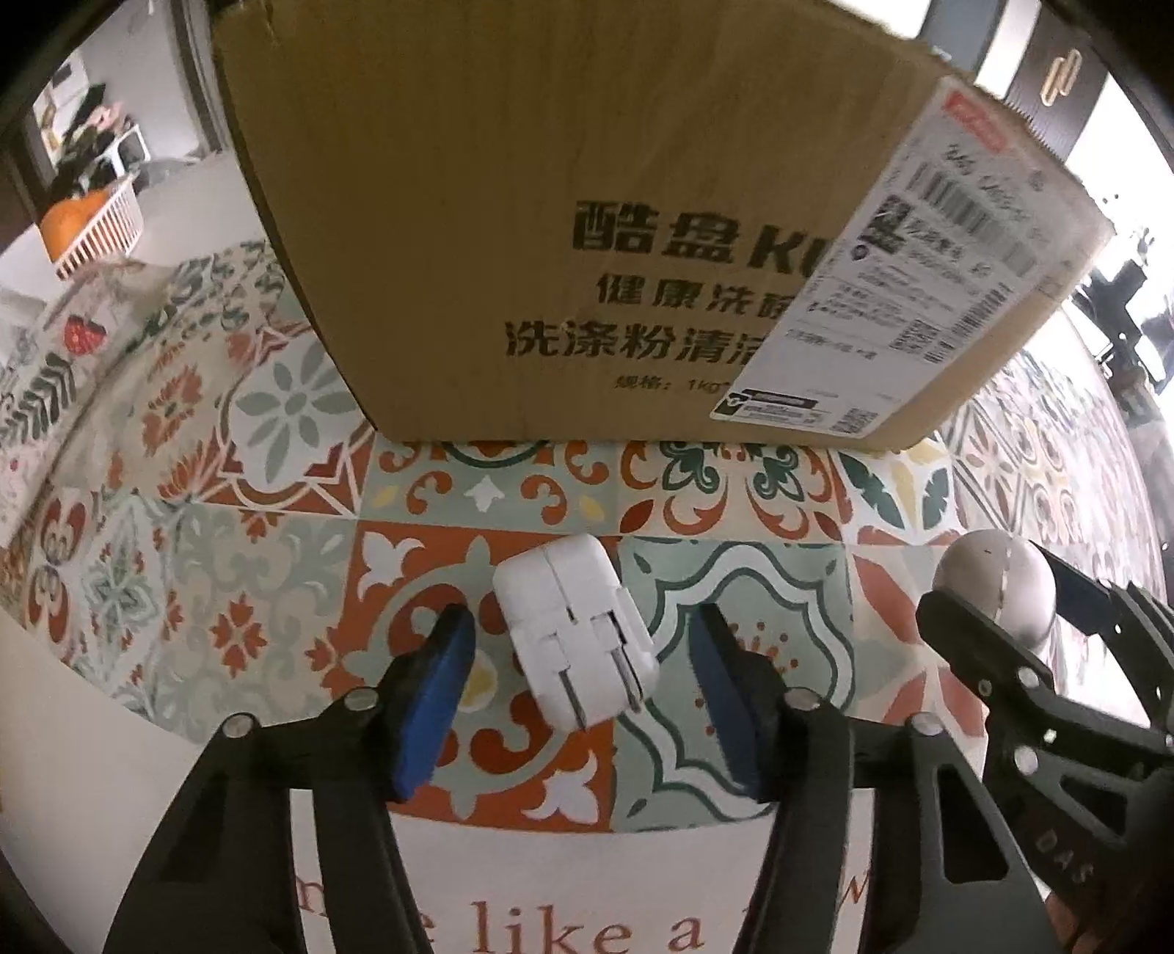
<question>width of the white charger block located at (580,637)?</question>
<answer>2.9 cm, roughly.</answer>
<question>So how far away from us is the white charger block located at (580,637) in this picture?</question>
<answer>9.8 cm.</answer>
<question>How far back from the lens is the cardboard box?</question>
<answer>It's roughly 7.7 cm from the lens.</answer>
